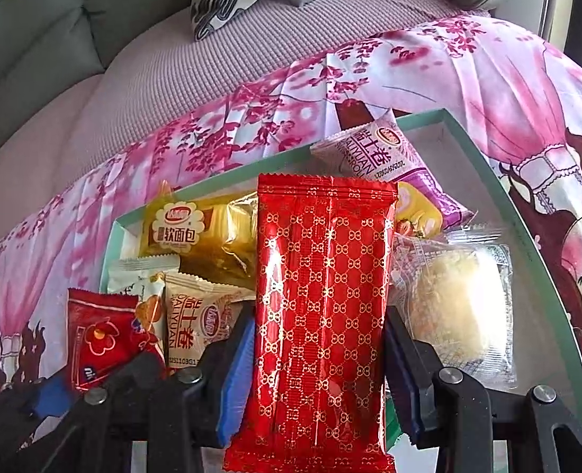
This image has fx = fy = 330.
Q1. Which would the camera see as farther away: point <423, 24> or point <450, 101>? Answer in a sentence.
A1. Between point <423, 24> and point <450, 101>, the object deeper in the scene is point <423, 24>.

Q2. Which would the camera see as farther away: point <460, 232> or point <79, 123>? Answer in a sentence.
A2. Between point <460, 232> and point <79, 123>, the object deeper in the scene is point <79, 123>.

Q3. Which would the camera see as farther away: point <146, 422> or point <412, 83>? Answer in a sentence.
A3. Between point <146, 422> and point <412, 83>, the object deeper in the scene is point <412, 83>.

